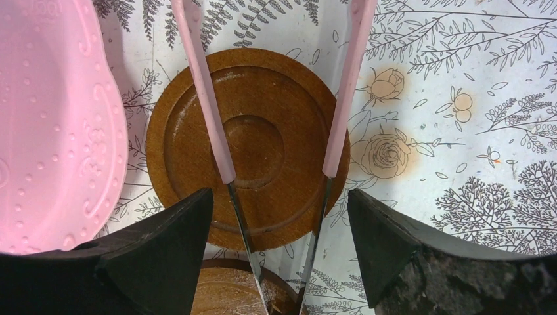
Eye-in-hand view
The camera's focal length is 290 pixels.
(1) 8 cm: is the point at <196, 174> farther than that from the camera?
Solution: yes
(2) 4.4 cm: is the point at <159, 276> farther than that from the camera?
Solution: yes
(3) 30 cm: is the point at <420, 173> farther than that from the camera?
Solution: no
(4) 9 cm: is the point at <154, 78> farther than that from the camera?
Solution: yes
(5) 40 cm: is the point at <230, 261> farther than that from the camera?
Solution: no
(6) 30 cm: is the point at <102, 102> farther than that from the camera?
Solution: no
